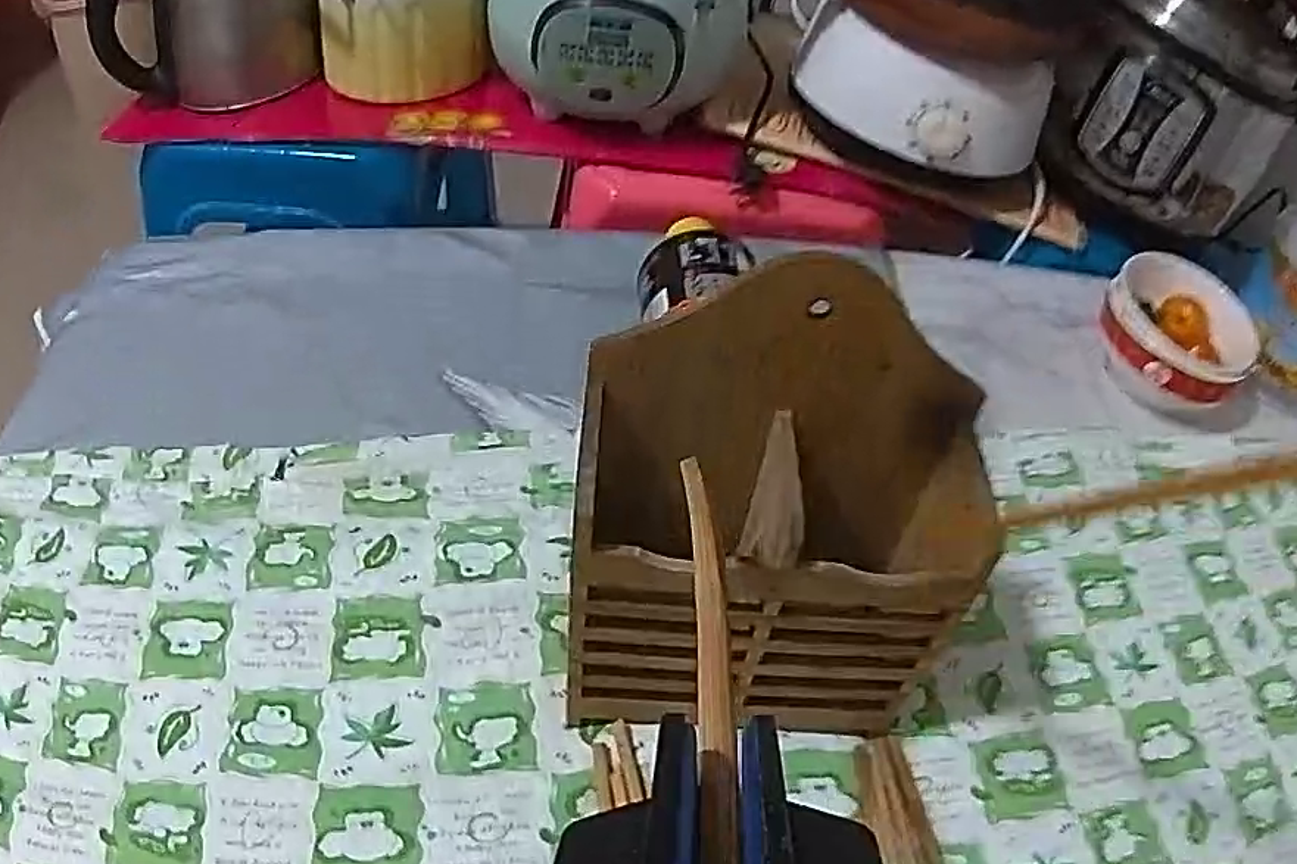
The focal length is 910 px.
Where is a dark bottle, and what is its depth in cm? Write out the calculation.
Pixel: (694, 265)
Edge pixels: (640, 301), (728, 234)
Apparent size = √((728 - 640)² + (301 - 234)²) = 111 px
Physical size ≈ 6.4 cm
Distance from the camera = focal length × physical size / apparent size = 910 × 6.4 / 111 = 52.5 cm
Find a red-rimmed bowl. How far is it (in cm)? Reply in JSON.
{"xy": [1179, 333], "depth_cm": 58.4}
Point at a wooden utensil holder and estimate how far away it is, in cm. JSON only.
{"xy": [773, 429], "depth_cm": 31.8}
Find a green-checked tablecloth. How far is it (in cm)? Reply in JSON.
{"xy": [199, 692], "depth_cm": 34.1}
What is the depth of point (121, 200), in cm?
122.5
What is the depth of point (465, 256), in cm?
58.0
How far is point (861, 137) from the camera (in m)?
0.67
